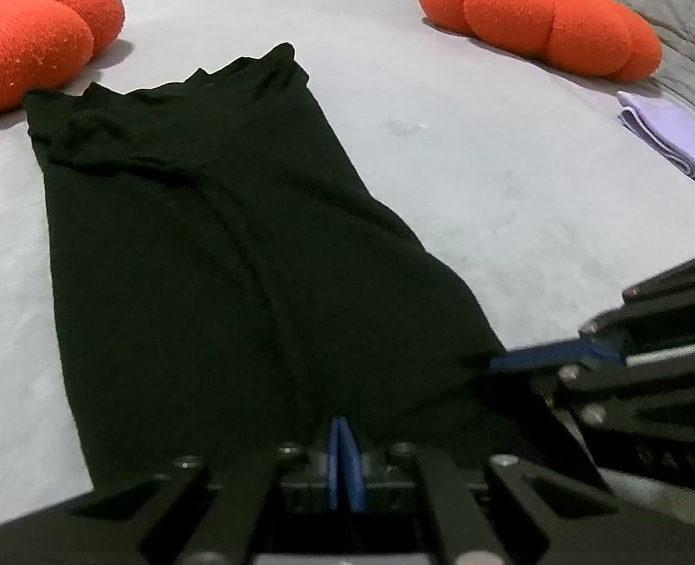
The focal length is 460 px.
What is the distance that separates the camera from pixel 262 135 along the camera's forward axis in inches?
11.27

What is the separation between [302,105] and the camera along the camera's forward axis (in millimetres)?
333

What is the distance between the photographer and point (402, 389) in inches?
6.79

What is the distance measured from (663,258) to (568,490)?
268 mm

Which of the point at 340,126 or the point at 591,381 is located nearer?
the point at 591,381

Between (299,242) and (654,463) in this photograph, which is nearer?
(654,463)

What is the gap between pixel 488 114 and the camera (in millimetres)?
388

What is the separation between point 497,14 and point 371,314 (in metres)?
0.526

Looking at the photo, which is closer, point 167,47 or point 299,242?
point 299,242

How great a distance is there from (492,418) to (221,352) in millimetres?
109

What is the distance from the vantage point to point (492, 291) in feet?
0.736

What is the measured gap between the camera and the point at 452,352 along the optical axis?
18.6cm

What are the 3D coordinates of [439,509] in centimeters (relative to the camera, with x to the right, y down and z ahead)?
(1.7, 4.1, 7.7)

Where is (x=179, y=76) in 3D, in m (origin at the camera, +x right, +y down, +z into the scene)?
(-0.156, -0.196, 0.387)

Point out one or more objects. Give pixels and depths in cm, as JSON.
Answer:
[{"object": "long black garment", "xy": [220, 264], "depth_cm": 20.3}, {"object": "folded lilac cloth", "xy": [692, 146], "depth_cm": 41.8}]

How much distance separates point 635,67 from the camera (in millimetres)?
525

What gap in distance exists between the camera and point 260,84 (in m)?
0.330

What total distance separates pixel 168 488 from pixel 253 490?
0.059 ft
